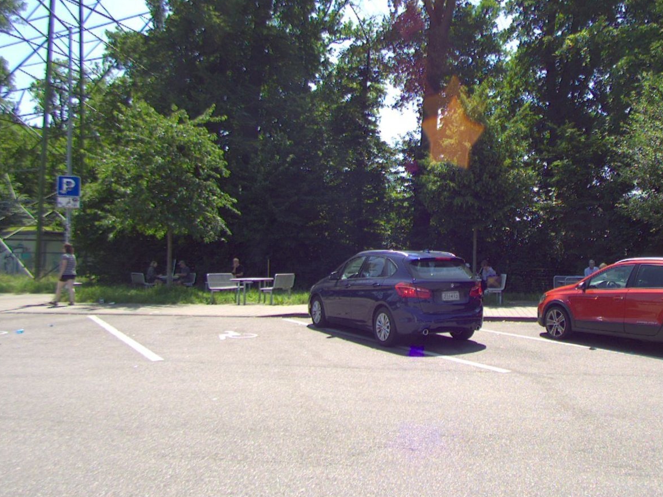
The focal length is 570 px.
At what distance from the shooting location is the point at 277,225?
2775 cm

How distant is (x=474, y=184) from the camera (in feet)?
56.2

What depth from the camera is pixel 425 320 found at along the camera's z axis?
344 inches

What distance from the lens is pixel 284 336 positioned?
10.3 m

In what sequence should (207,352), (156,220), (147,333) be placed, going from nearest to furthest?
(207,352)
(147,333)
(156,220)

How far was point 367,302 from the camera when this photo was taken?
32.3 feet

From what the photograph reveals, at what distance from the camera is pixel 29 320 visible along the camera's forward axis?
13.4 m

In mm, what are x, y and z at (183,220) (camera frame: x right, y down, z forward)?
(-4523, -848, 18412)

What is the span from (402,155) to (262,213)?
7.74m

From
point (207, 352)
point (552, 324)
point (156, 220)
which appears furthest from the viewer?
point (156, 220)

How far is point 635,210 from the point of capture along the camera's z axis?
18.1 m

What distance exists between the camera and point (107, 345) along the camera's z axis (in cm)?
955

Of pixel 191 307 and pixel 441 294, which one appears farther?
pixel 191 307

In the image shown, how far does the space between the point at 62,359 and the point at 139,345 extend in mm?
1334

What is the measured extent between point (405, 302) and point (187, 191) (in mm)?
11663

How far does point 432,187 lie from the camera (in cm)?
1781

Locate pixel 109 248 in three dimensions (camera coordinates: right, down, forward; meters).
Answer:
(-11.94, -0.01, 32.84)

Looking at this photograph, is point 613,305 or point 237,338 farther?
point 237,338

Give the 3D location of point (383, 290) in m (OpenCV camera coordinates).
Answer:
(0.87, 0.66, 9.40)

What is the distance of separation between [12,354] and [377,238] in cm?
2214

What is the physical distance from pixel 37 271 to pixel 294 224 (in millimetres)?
15482

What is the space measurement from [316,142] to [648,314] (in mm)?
22205

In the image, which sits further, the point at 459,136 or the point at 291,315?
the point at 459,136
